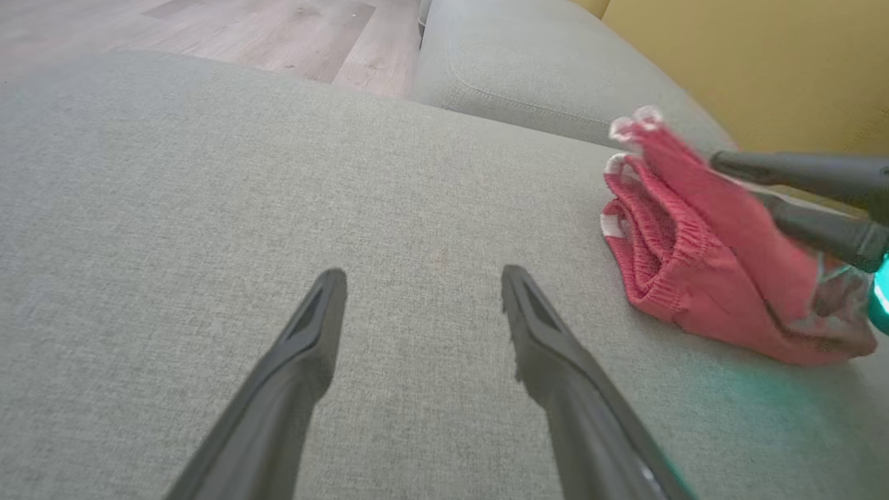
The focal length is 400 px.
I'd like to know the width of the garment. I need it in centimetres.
Roughly 7.6 cm.
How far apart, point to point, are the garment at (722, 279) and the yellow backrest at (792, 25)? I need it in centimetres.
Roughly 80.7 cm.
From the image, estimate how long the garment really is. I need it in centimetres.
Roughly 17.3 cm.
